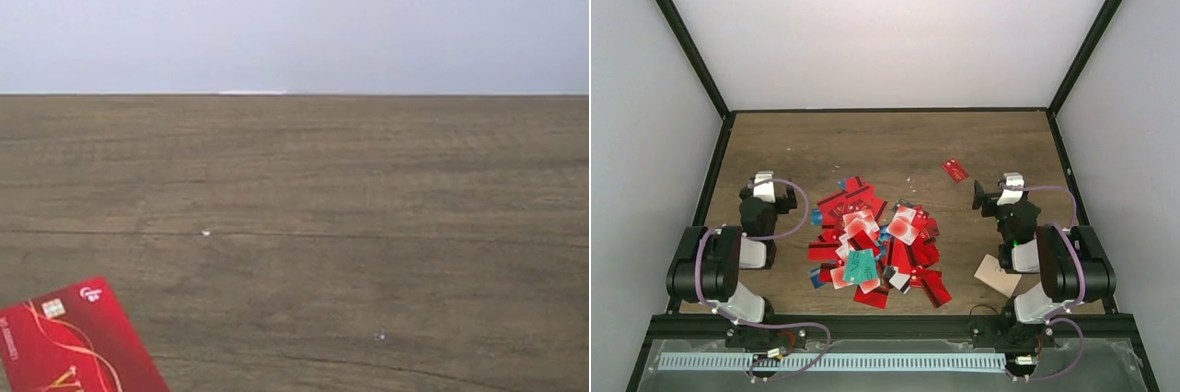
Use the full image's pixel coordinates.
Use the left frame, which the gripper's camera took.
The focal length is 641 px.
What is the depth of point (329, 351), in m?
0.257
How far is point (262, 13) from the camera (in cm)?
47.2
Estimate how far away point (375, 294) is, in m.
0.283
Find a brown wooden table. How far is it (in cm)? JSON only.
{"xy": [421, 195], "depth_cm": 34.6}
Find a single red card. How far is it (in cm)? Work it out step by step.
Location: (80, 366)
Edges: (12, 389), (141, 343)
Apparent size = sqrt((141 - 12)^2 + (389 - 343)^2) = 137 px
Real size ≈ 5.4 cm
Distance = focal length * real size / apparent size = 641 * 5.4 / 137 = 25.3 cm
